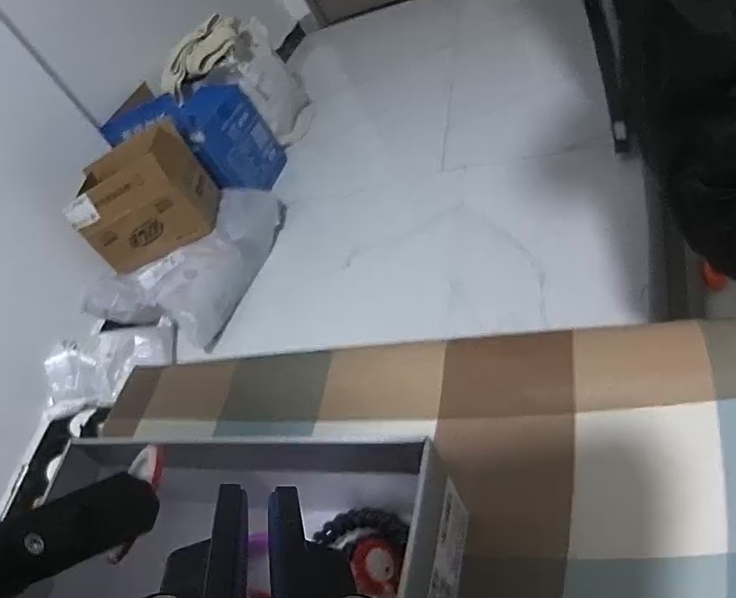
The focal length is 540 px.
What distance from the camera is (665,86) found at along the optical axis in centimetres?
32.0

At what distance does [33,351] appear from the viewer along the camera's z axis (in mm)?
958

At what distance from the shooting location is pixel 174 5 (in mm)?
1506

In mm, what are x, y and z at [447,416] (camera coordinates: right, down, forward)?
(37, 52, 238)

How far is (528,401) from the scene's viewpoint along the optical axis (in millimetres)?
226

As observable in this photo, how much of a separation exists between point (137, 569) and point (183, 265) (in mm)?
872

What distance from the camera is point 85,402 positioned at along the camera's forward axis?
97.3 cm

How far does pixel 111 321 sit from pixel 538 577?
113.6 cm

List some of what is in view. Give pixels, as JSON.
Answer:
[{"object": "dark beaded bracelet", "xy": [362, 526]}]

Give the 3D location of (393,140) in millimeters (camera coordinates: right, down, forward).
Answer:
(74, -393, 1301)

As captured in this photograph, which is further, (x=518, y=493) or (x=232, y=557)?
(x=518, y=493)

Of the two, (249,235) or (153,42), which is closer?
(249,235)

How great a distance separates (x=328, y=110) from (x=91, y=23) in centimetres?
74.6

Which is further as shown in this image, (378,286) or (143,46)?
(143,46)

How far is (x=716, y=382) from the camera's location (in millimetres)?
191

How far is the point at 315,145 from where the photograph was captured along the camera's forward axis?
4.780ft

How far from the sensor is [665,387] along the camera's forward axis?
20.1cm

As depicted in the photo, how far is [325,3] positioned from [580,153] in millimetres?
1706
